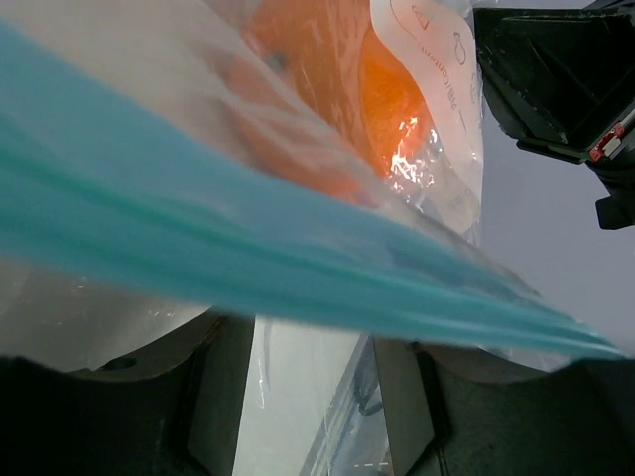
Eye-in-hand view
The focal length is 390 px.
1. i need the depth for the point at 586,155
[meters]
0.194 m.
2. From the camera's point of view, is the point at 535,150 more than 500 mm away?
No.
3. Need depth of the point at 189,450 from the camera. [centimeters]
7.1 cm.
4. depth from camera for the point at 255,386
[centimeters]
21.4 cm.
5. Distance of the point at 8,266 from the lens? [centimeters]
9.0 cm.
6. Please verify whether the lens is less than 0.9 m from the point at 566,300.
Yes.
